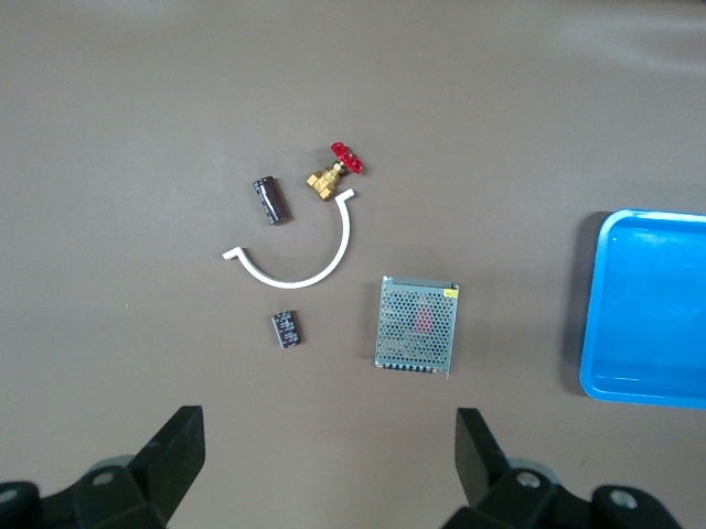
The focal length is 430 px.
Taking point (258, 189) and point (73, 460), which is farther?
point (73, 460)

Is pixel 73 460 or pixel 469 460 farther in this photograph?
pixel 73 460

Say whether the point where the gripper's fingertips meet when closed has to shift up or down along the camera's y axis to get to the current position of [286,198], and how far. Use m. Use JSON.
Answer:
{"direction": "up", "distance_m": 0.161}

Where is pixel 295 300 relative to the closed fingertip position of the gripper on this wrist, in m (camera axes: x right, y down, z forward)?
(-0.077, -0.018, 0.446)

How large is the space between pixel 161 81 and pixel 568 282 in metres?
0.633

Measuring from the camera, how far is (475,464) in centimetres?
12.4

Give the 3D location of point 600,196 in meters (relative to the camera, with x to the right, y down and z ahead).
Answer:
(0.338, -0.101, 0.589)

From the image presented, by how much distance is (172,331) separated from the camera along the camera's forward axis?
61.7cm

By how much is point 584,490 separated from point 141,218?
2.486 ft

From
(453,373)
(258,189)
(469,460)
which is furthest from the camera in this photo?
(453,373)

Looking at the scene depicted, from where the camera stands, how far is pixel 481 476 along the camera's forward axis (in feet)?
0.388

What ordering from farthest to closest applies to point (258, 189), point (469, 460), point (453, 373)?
point (453, 373), point (258, 189), point (469, 460)

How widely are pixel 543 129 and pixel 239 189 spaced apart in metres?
0.427

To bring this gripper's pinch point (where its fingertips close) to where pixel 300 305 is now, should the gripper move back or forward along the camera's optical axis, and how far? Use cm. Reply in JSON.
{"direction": "forward", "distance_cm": 44.7}

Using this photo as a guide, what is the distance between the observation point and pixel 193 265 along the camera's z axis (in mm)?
608

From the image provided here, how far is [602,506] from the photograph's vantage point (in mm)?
94

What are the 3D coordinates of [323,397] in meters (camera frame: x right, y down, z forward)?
(-0.048, 0.187, 0.623)

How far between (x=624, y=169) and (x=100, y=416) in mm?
833

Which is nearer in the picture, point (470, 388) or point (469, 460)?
point (469, 460)

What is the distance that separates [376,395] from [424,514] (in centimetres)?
19.9

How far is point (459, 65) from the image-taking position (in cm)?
57.7

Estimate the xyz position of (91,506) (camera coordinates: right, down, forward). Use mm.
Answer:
(-59, 53, 94)

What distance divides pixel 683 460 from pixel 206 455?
702 millimetres

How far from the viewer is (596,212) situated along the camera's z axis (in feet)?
1.938

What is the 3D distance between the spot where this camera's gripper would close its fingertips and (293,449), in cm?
51.6

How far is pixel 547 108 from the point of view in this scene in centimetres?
58.0

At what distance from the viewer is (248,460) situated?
634 mm
